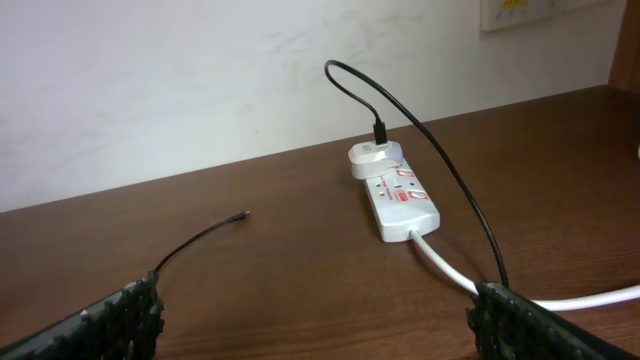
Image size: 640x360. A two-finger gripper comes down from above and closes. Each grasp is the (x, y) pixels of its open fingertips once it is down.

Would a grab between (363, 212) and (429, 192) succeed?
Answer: Yes

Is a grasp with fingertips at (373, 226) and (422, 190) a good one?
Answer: No

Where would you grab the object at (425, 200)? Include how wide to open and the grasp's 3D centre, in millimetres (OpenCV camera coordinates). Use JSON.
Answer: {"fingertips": [[364, 217], [436, 201]], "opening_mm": 87, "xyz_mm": [99, 36, 388]}

